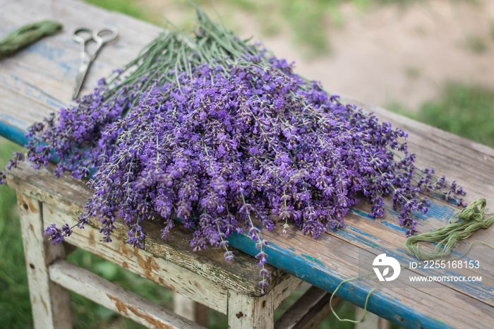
Which is nearer to the camera, would you say: the scissors at [92, 52] or the weathered wood plank at [154, 241]? Answer in a sentence. Of the weathered wood plank at [154, 241] and the scissors at [92, 52], the one nearer the lens is the weathered wood plank.
how far away is the scissors at [92, 52] from the weathered wood plank at [154, 241]
A rough figure will do. Answer in a sentence. Measured point to point, the weathered wood plank at [154, 241] and the scissors at [92, 52] are 42 cm apart.
Compare the depth of the spot at [145, 212] and the scissors blade at [82, 74]. Which is farther? Answer in a sentence. Comparing the spot at [145, 212] with the scissors blade at [82, 74], the object at greater depth is the scissors blade at [82, 74].
